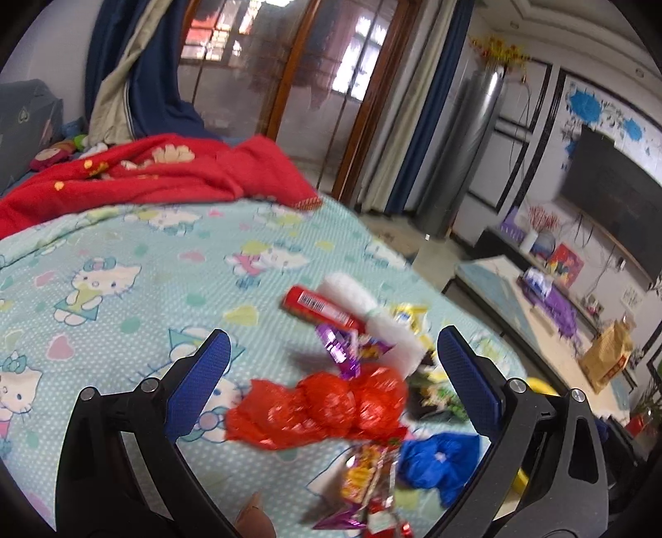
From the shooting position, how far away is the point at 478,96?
164.3 cm

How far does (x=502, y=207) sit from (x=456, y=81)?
4.274ft

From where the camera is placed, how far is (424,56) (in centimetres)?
143.2

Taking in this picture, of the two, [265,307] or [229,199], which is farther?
[229,199]

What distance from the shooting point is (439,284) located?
5.480 ft

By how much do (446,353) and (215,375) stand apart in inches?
3.87

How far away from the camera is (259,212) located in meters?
0.45

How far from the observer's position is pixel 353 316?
0.852 feet

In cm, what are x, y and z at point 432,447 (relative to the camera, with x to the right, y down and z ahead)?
(8.3, 14.9, 15.4)

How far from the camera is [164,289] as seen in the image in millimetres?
237

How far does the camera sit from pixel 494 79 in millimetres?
1485

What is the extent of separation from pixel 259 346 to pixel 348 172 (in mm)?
2133

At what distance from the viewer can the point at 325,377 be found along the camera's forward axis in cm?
17.4

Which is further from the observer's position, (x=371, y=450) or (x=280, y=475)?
(x=371, y=450)

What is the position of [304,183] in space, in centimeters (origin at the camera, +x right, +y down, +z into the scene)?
(-5.2, -16.1, 48.9)

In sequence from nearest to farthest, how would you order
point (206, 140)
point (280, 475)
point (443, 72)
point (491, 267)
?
1. point (280, 475)
2. point (206, 140)
3. point (491, 267)
4. point (443, 72)

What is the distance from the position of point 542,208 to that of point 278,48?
2410 mm
